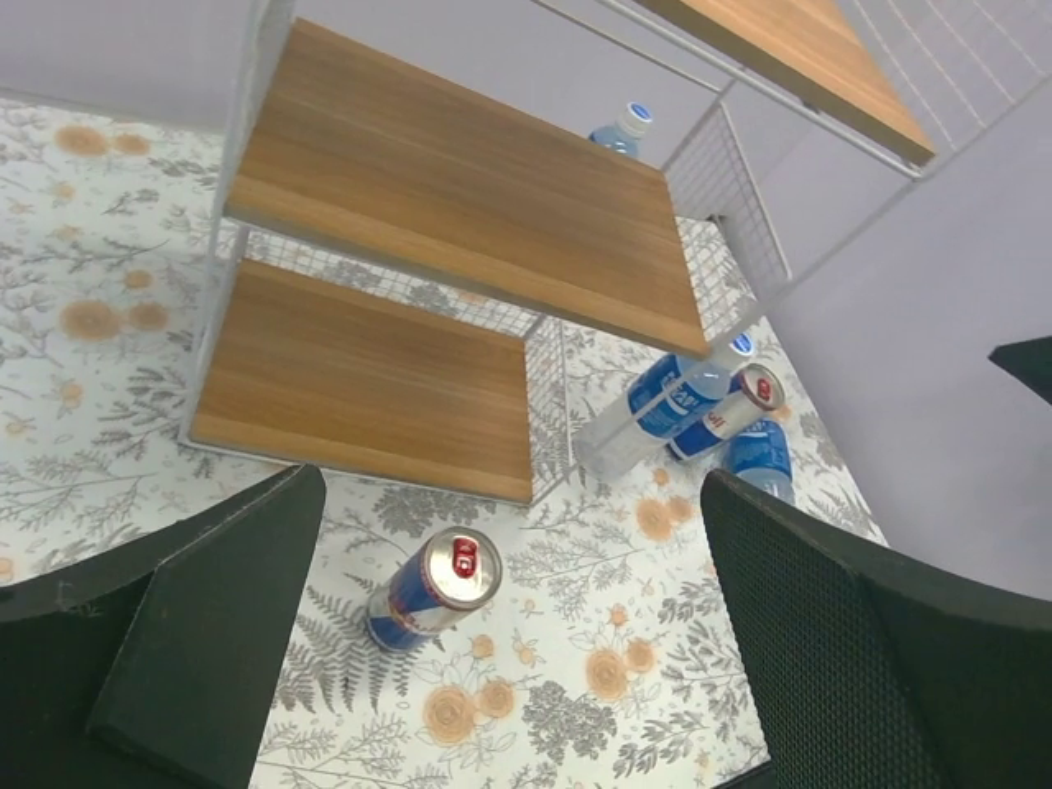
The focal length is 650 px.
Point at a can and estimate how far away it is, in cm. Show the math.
Pixel: (451, 576)
Edges: (406, 563), (460, 618)
Size in pixels = sqrt((460 - 406)**2 + (618 - 563)**2) = 77 px
Actual size ~ 4.8 cm
Distance = focal length * actual size / size in pixels = 650 * 4.8 / 77 = 40.5 cm
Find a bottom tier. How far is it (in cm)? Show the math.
Pixel: (334, 377)
Edges: (214, 350), (528, 408)
Size in pixels = sqrt((528 - 214)**2 + (408 - 350)**2) = 319 px
Actual size ~ 28.8 cm
Distance = focal length * actual size / size in pixels = 650 * 28.8 / 319 = 58.7 cm
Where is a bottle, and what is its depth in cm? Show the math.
Pixel: (630, 431)
Edges: (643, 374), (686, 426)
Size in pixels = sqrt((686 - 643)**2 + (426 - 374)**2) = 67 px
Actual size ~ 5.9 cm
Distance = focal length * actual size / size in pixels = 650 * 5.9 / 67 = 57.2 cm
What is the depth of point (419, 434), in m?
0.570
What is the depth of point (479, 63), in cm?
71.8
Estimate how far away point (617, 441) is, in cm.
60.0
